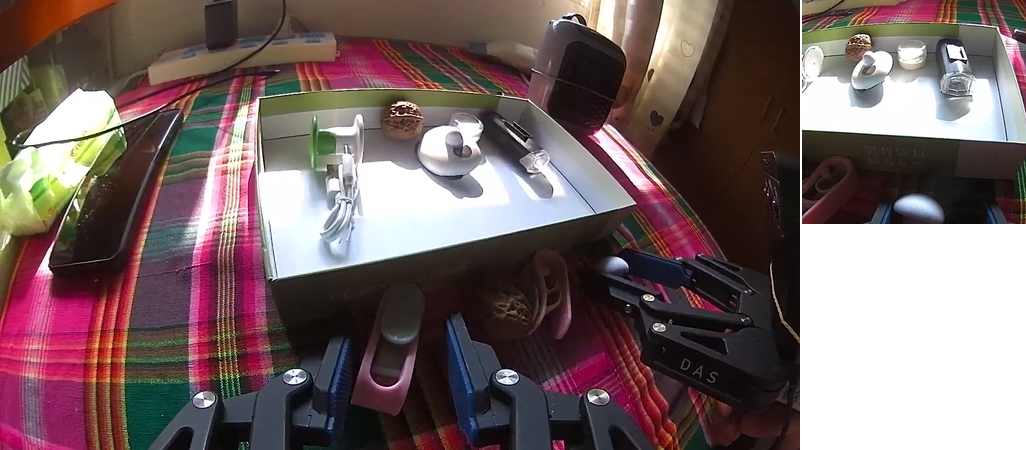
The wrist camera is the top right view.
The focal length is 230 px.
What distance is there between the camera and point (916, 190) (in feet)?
0.43

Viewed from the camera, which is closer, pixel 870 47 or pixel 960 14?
pixel 870 47

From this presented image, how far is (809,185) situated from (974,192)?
9.6cm

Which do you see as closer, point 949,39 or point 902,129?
point 902,129

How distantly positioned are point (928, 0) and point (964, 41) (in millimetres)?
230

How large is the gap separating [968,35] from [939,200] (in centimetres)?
16.1

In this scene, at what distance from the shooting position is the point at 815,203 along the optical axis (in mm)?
109

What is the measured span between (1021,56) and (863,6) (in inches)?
11.61

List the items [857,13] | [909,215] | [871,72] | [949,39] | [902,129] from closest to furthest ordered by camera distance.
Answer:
1. [909,215]
2. [902,129]
3. [871,72]
4. [949,39]
5. [857,13]

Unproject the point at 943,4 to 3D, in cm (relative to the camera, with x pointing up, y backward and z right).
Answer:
(19.2, -38.1, 4.7)

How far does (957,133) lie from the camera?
0.517 feet

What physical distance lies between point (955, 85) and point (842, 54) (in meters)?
0.14

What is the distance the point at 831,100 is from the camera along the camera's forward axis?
0.20 metres

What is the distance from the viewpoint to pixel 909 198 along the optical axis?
0.10 metres

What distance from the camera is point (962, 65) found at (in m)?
0.18

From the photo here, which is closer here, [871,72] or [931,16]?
[871,72]

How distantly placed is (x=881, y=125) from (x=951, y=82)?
2.41 inches

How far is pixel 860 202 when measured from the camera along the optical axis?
5.00 inches

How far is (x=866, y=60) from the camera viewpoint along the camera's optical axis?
19.2cm

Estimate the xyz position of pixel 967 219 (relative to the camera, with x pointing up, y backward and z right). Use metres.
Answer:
(-0.058, -0.114, 0.029)

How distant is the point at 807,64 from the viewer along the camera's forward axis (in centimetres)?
20.5

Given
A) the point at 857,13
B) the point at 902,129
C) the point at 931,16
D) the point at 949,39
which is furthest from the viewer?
the point at 857,13

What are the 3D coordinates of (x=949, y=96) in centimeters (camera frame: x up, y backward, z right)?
(1.2, -18.6, 2.8)
